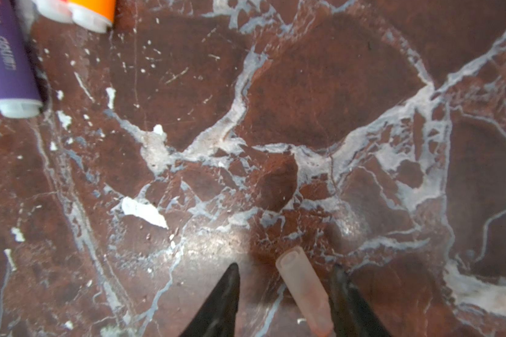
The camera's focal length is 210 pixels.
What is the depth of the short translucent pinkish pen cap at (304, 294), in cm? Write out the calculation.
Physical size ≈ 1.6 cm
Endpoints: (294, 300), (322, 285)
Apparent size = √((322 − 294)² + (300 − 285)²) = 32 px
Distance from the camera = focal length × physical size ÷ apparent size = 210 × 1.6 ÷ 32 = 10.5 cm
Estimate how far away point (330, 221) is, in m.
0.106
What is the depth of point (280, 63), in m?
0.101
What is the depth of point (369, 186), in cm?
10.4
